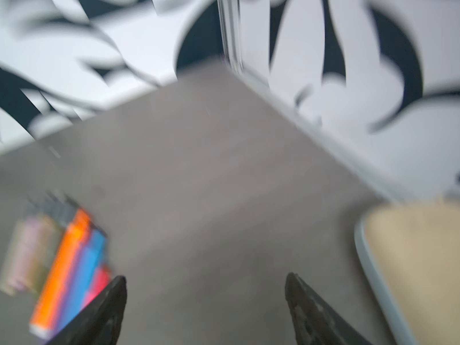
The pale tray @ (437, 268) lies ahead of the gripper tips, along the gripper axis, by 1.6 centimeters.
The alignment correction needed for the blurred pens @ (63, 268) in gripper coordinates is 15.0 centimeters to the left and 8.6 centimeters down.
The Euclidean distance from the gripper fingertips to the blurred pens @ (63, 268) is 19.0 centimeters.
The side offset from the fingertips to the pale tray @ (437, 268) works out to 13.8 centimeters to the right.
